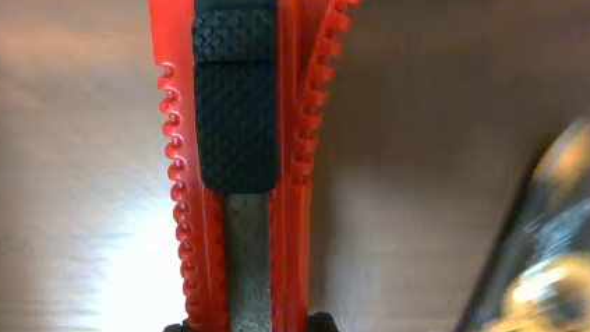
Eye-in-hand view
**Compute the depth of the box cutter located at (236, 152) in camera coordinates. Reply in plain English.**
The z-distance from the camera to the box cutter located at (236, 152) is 72 mm.

**does the camera sit more than 300 mm from the spot at (360, 7)
True or false?**
False

**From the camera, how far is the spot at (445, 242)? Reply in plain English.**
From the viewpoint of this photo, the spot at (445, 242) is 147 mm away.

**how far away is the box cutter located at (236, 152) from the spot at (360, 7)
Reply in plain English.**
The straight-line distance between the spot at (360, 7) and the box cutter located at (236, 152) is 83 mm.

**Measure how far the spot at (445, 242) and the spot at (137, 303) are from each other. Reply in plain English.**
The real-world distance between the spot at (445, 242) and the spot at (137, 303) is approximately 106 mm.

**Tell me how far it is between the spot at (394, 67) and the spot at (112, 21). Reply in plain English.**
The estimated distance from the spot at (112, 21) to the spot at (394, 67) is 87 mm.

